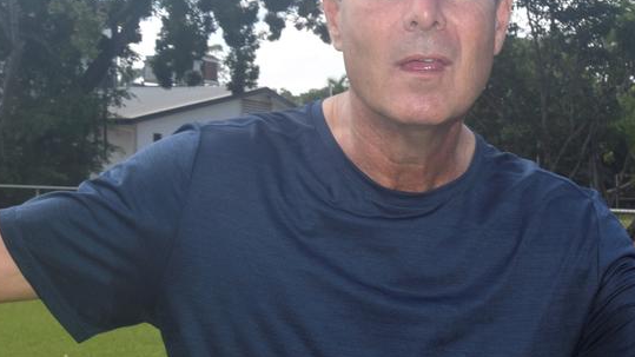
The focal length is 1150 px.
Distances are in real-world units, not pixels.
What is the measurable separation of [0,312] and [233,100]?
27.2m

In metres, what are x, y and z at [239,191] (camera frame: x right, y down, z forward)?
(-0.16, 0.03, 2.37)

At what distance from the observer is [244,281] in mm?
2300

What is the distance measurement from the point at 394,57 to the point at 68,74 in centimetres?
3096

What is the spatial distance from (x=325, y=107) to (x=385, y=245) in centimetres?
44

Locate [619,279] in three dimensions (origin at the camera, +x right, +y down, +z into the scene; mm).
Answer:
(657, 221, 2457)

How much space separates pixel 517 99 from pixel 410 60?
845 inches

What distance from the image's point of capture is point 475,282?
2322 millimetres

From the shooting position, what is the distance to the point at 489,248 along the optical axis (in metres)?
2.37

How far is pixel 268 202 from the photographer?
237 cm

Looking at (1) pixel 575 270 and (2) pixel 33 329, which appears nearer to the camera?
(1) pixel 575 270

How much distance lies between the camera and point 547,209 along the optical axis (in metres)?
2.47

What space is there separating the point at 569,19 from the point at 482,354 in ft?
71.7

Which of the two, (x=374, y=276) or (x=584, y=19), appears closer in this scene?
(x=374, y=276)

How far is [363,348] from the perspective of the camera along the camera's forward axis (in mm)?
2242

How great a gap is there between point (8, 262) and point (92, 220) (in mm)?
171

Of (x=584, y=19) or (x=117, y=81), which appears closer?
(x=584, y=19)

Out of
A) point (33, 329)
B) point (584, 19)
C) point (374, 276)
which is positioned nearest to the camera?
point (374, 276)

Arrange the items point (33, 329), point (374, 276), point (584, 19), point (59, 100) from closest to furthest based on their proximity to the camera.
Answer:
point (374, 276)
point (33, 329)
point (584, 19)
point (59, 100)

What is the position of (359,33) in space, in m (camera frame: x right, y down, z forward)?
(0.09, -0.31, 2.46)

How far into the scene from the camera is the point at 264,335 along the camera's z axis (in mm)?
2287

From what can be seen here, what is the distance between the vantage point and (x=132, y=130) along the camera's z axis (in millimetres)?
40375

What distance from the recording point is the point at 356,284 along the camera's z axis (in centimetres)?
228
